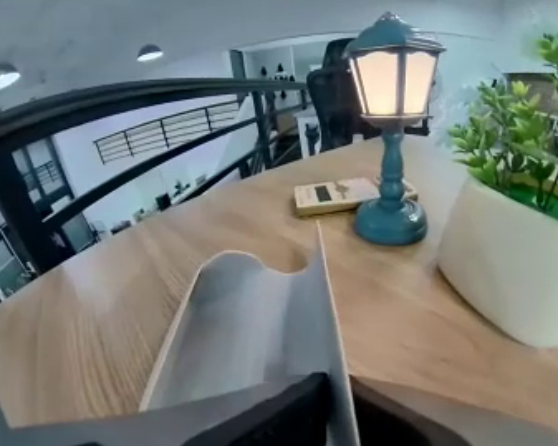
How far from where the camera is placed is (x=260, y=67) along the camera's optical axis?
19.833 feet

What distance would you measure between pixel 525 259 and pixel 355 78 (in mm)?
172

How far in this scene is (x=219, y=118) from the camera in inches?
236.17

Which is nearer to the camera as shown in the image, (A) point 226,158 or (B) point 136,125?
(A) point 226,158

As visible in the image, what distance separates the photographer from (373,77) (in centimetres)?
16.2

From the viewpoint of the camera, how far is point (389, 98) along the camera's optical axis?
16.4 cm

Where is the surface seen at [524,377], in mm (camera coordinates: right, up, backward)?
(128, -82, -77)

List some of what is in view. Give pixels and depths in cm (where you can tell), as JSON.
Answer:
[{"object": "grey glasses case", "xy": [235, 320]}, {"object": "small blue lamp", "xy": [394, 105], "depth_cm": 16.5}, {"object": "white plant pot", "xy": [533, 262], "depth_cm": 8.5}]

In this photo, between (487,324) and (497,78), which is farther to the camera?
(497,78)

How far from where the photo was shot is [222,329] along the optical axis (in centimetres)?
14.7

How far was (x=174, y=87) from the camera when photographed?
0.823 m

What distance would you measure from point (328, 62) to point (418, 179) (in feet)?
3.785

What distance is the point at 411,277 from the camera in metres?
0.169

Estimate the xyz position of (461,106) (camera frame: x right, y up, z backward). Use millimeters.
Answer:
(3424, 2427, -3911)

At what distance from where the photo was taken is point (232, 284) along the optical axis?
0.203 metres

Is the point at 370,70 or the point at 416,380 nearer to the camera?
the point at 416,380

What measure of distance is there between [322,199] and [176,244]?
0.178 m

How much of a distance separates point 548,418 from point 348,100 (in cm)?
146.0
